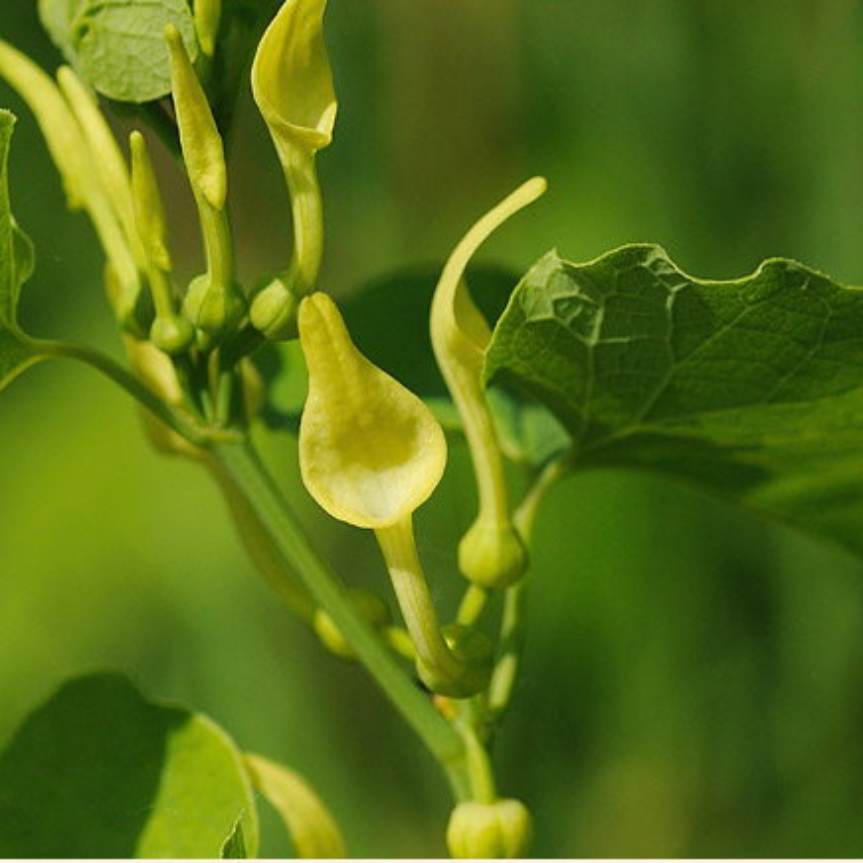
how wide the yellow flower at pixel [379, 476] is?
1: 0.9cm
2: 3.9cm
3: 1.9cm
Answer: 1
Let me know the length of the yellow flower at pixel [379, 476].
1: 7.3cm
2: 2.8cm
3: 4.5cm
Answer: 2
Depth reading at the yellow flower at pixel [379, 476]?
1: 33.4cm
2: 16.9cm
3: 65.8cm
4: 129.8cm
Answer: 2
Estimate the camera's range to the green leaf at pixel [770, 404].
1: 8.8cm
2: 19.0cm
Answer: 2
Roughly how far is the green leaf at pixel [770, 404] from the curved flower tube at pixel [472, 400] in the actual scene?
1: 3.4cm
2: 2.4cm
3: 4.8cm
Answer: 2
